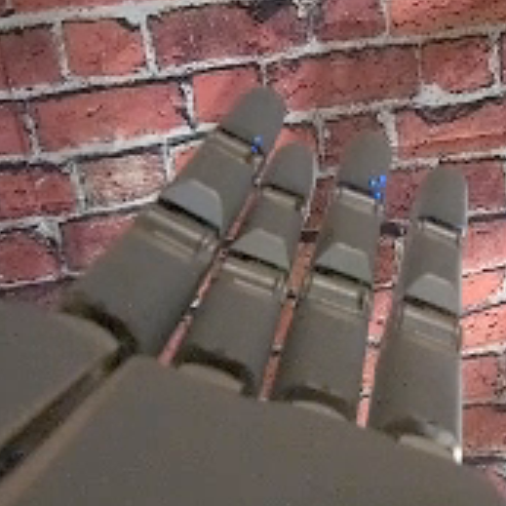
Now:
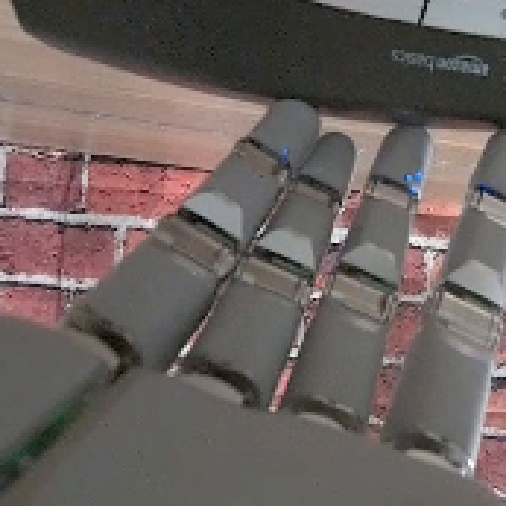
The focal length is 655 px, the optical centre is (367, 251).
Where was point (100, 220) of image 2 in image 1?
[33, 19]
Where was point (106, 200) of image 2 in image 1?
out of view
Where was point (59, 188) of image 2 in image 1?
out of view
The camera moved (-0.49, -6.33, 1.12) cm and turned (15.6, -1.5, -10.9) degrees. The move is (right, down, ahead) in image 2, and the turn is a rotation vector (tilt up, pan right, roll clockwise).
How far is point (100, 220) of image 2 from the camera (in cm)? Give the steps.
In image 1: (33, 19)
Lens distortion: small, but non-square pixels can throw off triangulation
Depth ≈ 76.2 cm
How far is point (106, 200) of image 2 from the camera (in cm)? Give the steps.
In image 1: out of view, so can't triangulate
Depth ≈ 76.2 cm
